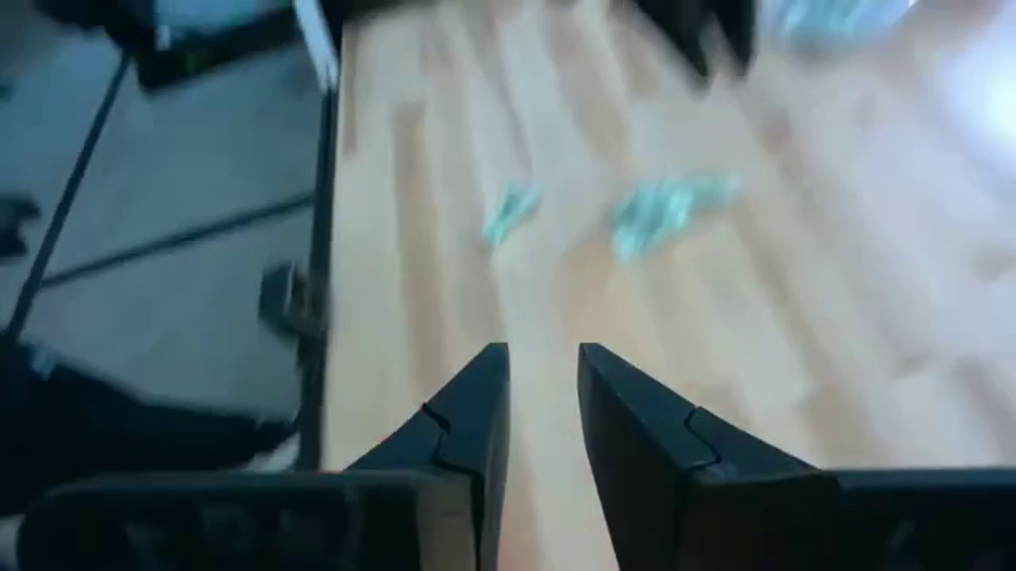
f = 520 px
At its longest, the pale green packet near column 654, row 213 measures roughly 9.2cm.
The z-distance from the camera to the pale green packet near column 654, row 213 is 38.4cm.
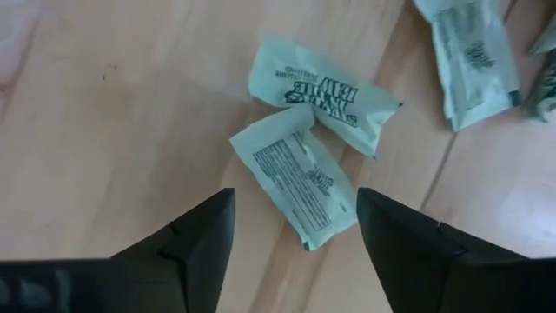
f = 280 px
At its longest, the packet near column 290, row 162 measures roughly 5.6cm.
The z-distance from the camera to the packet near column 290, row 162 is 11.4cm.
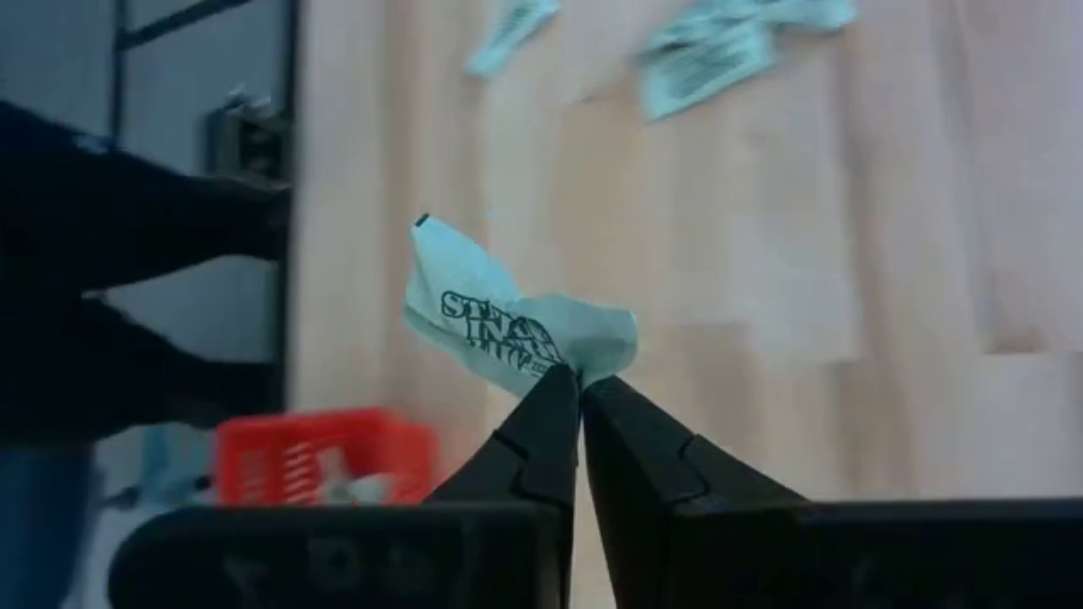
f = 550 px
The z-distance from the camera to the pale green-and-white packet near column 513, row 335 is 11.5cm.
